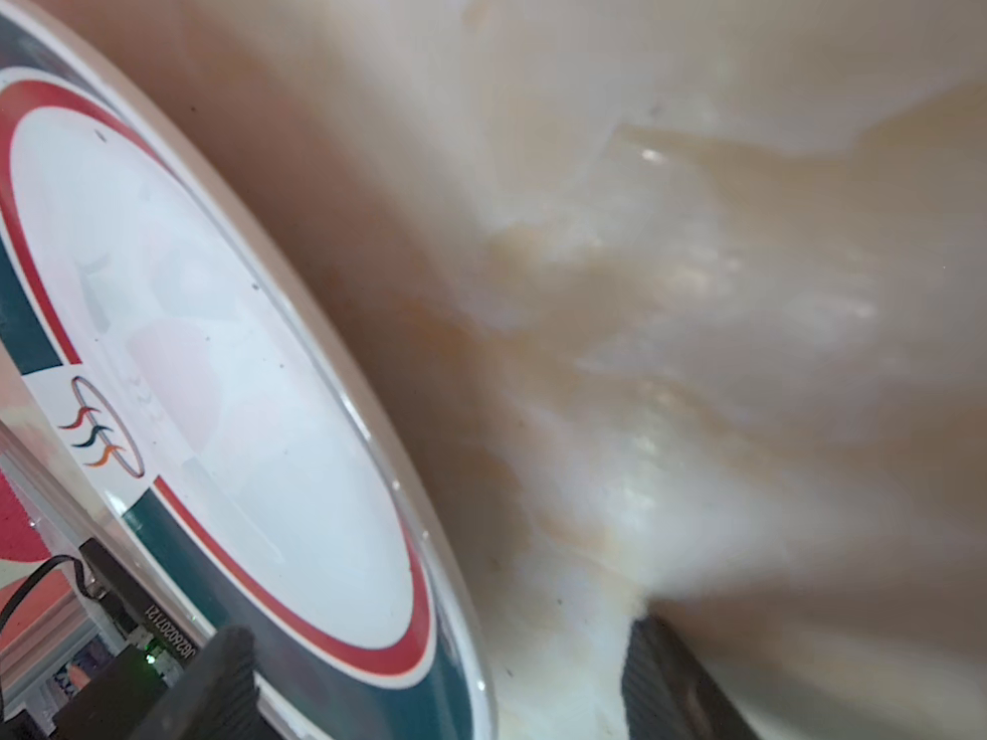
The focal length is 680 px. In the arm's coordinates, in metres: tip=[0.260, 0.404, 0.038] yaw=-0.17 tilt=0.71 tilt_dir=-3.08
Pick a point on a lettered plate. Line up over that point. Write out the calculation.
Lettered plate: at (203, 395)
Spot straight below the gripper: (452, 632)
Offset right in the picture ~ -0.077 m
Offset up in the picture ~ -0.010 m, after correcting for the viewing angle (in raw pixels, the point is above the landing spot)
Picture right, in the arm's axes = (cos(yaw), sin(yaw)) = (cos(-0.17), sin(-0.17)) = (0.986, -0.169)
Picture up, in the arm's axes = (-sin(yaw), cos(yaw)) = (0.169, 0.986)
Move = offset right * picture right + offset up * picture up = -0.077 * (0.986, -0.169) + (-0.010) * (0.169, 0.986) = (-0.078, 0.003) m
Goal = tip + move = (0.260, 0.404) + (-0.078, 0.003) = (0.182, 0.407) m
Length of the move = sqrt((-0.078)**2 + 0.003**2) = 0.078 m
Lined up before moving (within 0.02 m)? 0.078 >= 0.02, so no
